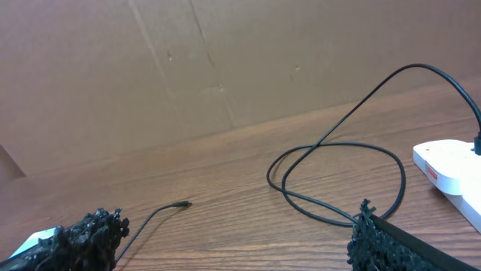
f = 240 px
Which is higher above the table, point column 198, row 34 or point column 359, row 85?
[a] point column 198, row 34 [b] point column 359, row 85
a
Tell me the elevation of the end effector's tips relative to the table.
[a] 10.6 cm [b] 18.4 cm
b
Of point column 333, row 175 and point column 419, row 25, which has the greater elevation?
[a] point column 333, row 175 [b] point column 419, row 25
b
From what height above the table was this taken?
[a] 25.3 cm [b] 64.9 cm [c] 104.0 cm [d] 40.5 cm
a
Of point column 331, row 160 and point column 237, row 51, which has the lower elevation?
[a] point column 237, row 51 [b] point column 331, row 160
b
